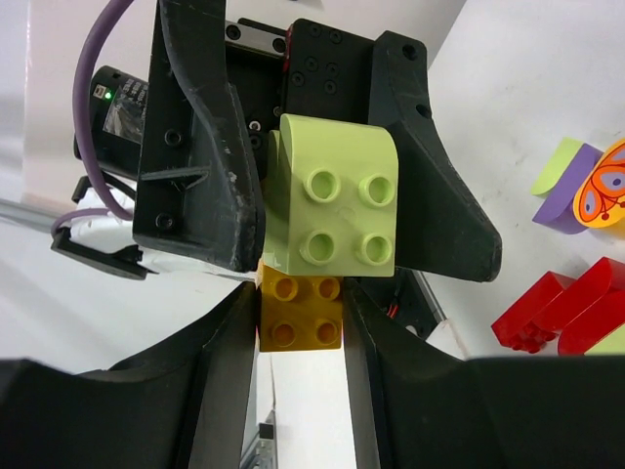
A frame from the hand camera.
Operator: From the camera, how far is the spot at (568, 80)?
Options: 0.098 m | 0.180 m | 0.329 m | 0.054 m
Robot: 0.329 m
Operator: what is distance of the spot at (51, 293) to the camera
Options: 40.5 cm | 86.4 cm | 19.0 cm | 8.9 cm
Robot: 86.4 cm
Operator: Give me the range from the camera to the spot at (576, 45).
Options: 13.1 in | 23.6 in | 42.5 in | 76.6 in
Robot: 13.1 in
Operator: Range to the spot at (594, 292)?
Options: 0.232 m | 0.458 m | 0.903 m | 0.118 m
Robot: 0.232 m
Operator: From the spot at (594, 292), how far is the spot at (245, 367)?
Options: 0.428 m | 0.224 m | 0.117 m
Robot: 0.224 m
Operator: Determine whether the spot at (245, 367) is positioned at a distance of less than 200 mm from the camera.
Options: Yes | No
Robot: Yes
